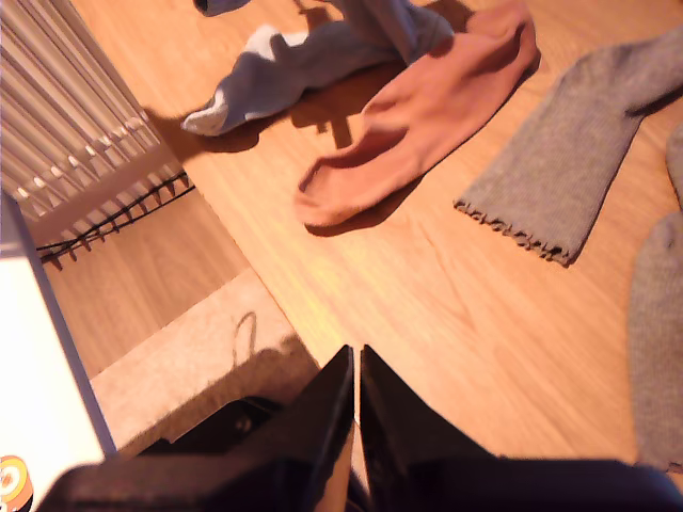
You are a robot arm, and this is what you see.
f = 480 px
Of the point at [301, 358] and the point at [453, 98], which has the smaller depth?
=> The point at [453, 98].
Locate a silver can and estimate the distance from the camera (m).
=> I can't answer that: there isn't a silver can in the photo.
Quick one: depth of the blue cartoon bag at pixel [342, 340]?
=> This image doesn't seem to have a blue cartoon bag in it.
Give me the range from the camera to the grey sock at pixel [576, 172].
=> 0.342 m.
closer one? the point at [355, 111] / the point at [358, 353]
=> The point at [358, 353].
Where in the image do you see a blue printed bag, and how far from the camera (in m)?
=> I'd need a view that shows the blue printed bag, and this one doesn't.
